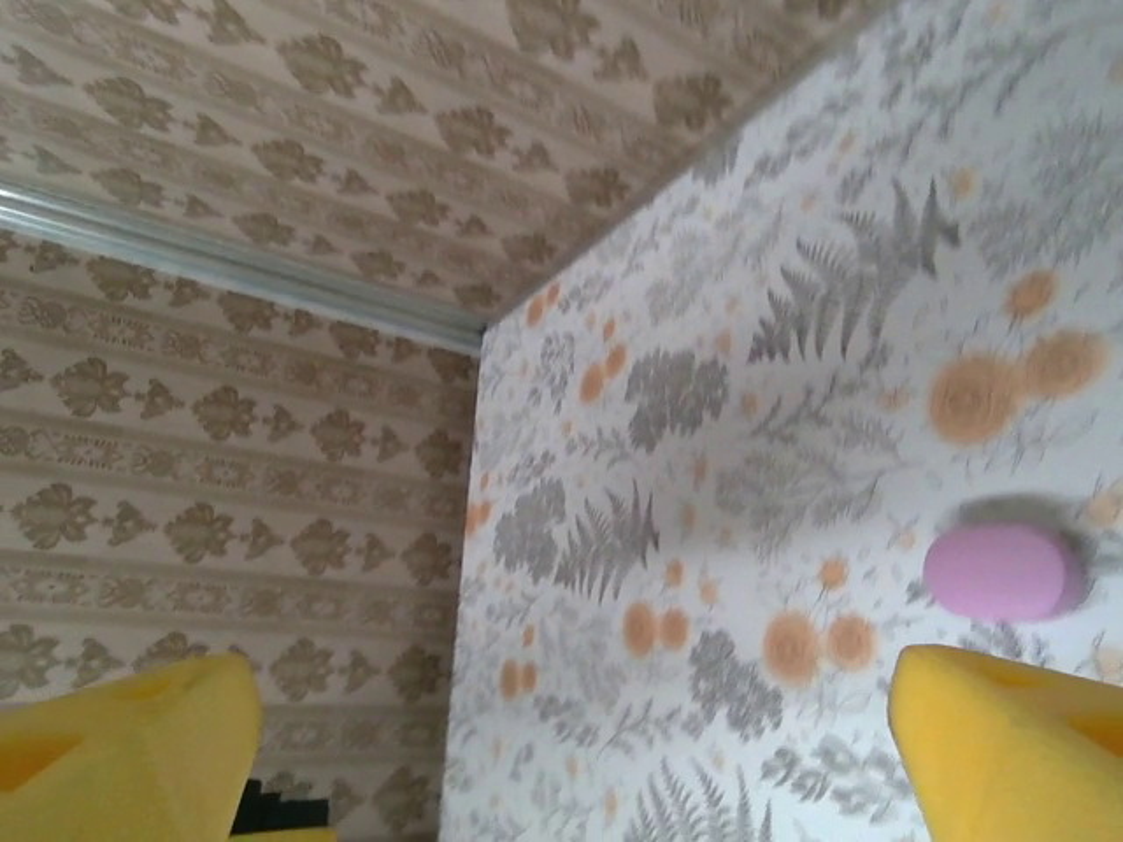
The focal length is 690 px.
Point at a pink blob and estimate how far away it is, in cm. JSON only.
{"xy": [995, 570], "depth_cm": 29.2}
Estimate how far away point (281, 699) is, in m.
0.770
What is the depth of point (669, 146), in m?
0.628
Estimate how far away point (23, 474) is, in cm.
69.6
